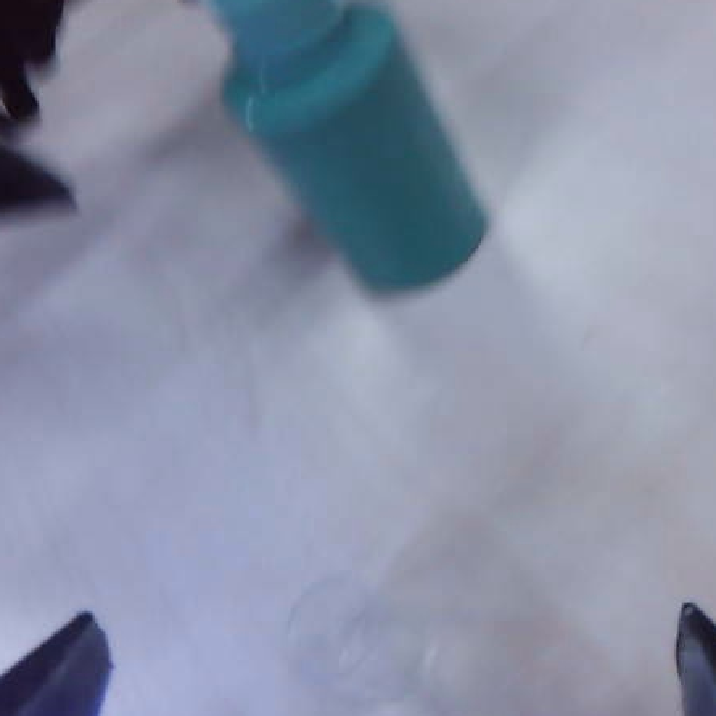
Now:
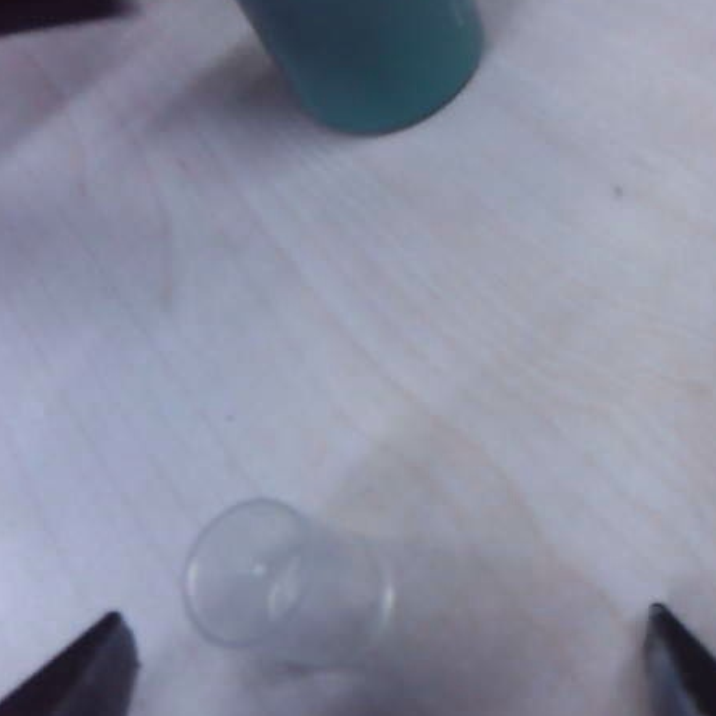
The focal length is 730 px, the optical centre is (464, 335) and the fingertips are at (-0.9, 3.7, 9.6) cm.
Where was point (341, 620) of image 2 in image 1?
[397, 668]
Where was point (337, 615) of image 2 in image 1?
[394, 665]
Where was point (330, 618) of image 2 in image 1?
[390, 667]
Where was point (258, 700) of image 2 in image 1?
out of view
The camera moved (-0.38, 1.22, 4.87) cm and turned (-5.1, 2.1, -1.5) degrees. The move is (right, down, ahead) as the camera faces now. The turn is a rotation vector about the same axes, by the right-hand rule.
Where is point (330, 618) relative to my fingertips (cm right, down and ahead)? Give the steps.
Same point in image 1: (390, 667)
Lens distortion: small, but there's too little parallax to triangulate reliably
Estimated depth ~ 11.0 cm
Right of the camera = (x - centre x) * depth / focal length = (330 - 464) * 11.0 / 730 = -2.0 cm
Down from the camera = (y - centre y) * depth / focal length = (618 - 335) * 11.0 / 730 = 4.3 cm
Offset = (right, down, depth) - fingertips = (-2.0, 4.3, 11.0) - (-0.9, 3.7, 9.6) = (-1.1, 0.6, 1.4) cm
Is that point where the fingertips would close? maybe
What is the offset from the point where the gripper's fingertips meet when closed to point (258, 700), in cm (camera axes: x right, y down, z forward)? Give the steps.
Same point in image 1: out of view, so can't triangulate
Estimated depth ~ 11.7 cm
Right of the camera = (x - centre x) * depth / focal length = (258 - 464) * 11.7 / 730 = -3.3 cm
Down from the camera = (y - centre y) * depth / focal length = (700 - 335) * 11.7 / 730 = 5.8 cm
Offset = (right, down, depth) - fingertips = (-3.3, 5.8, 11.7) - (-0.9, 3.7, 9.6) = (-2.4, 2.1, 2.1) cm
Is that point where the fingertips would close? no
